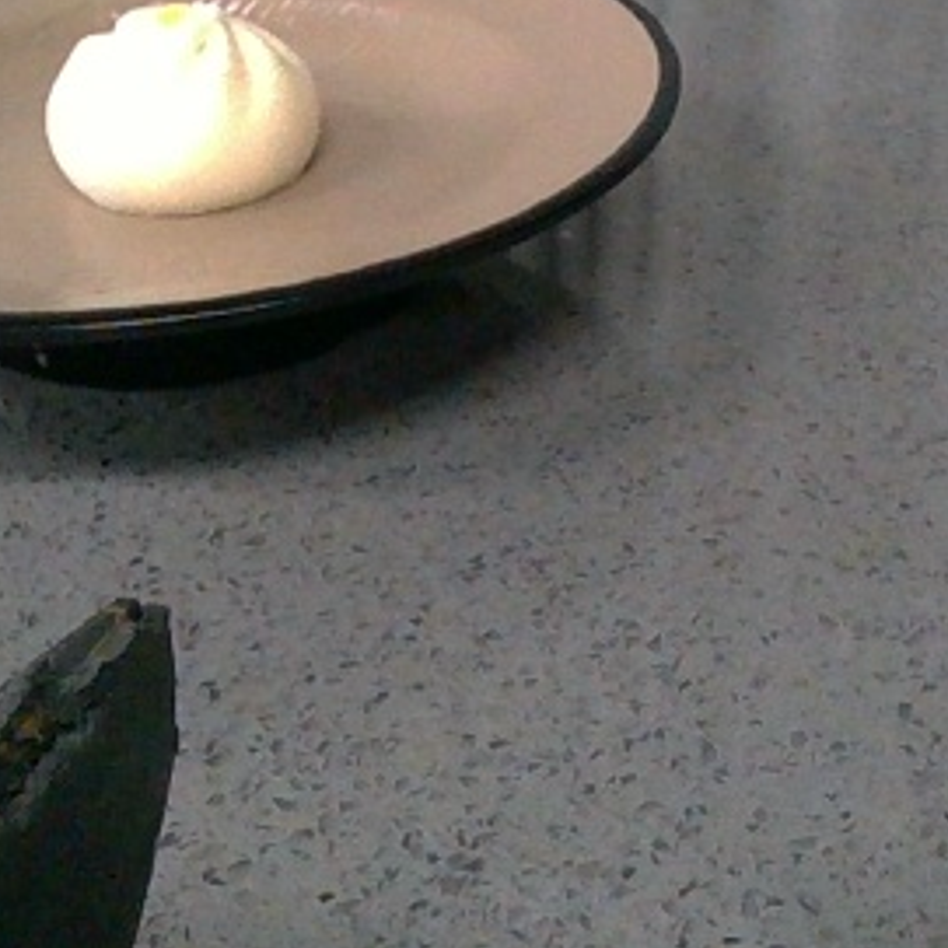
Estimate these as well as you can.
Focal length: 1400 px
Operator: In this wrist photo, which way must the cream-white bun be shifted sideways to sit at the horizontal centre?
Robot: right
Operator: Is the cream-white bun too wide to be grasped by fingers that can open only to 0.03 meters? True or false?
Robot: true
